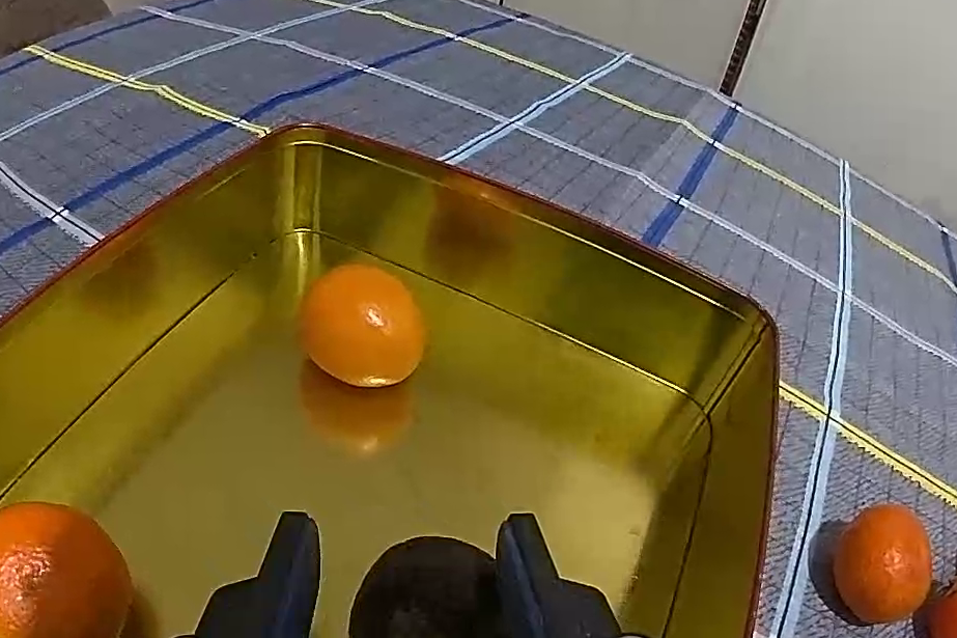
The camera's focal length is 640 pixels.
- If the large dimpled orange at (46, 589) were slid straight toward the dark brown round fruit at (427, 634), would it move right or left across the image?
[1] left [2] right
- 2
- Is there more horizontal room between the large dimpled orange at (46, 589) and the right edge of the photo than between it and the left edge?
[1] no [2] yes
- 2
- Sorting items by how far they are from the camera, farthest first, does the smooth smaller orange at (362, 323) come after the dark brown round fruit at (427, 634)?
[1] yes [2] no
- 2
